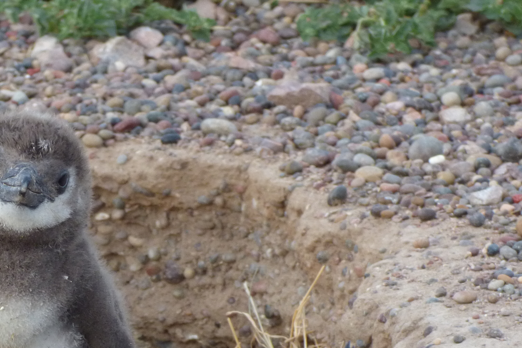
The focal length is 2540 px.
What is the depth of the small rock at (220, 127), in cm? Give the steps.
Opposite edges: (199, 124), (236, 128)
Actual size: about 17.0 cm
Size in pixels = sqrt((236 - 199)^2 + (128 - 124)^2) = 37 px
Distance = focal length * actual size / size in pixels = 2540 * 17.0 / 37 = 1167.0 cm
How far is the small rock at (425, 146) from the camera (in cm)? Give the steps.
Opposite edges: (408, 148), (443, 148)
Actual size: about 15.2 cm
Size in pixels = 443 - 408 = 35 px
Distance = focal length * actual size / size in pixels = 2540 * 15.2 / 35 = 1103.1 cm
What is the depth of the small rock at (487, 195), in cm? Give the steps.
Opposite edges: (469, 203), (503, 189)
Actual size: about 15.1 cm
Size in pixels = sqrt((503 - 469)^2 + (203 - 189)^2) = 37 px
Distance = focal length * actual size / size in pixels = 2540 * 15.1 / 37 = 1036.6 cm
